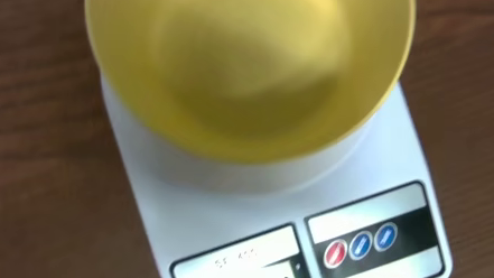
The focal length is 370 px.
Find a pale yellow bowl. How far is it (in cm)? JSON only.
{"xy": [251, 67], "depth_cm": 17.2}
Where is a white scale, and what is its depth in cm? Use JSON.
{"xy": [344, 234], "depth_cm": 19.3}
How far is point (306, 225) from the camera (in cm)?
19.0
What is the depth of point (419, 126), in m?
0.219
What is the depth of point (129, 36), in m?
0.143
